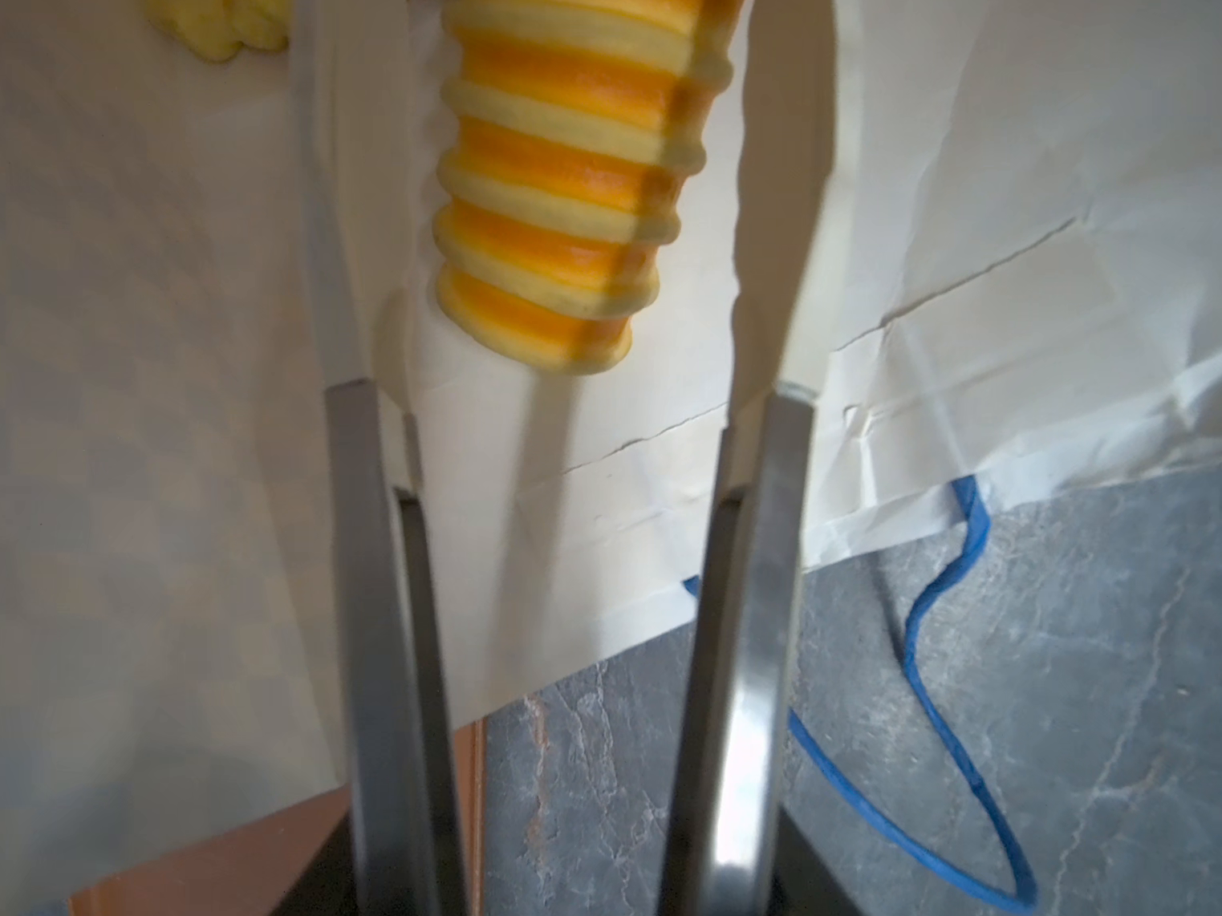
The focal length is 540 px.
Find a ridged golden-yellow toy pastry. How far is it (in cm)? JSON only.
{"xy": [595, 72], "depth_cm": 11.8}
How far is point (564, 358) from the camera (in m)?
0.146
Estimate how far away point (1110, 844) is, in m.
0.168
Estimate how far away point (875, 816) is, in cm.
18.7
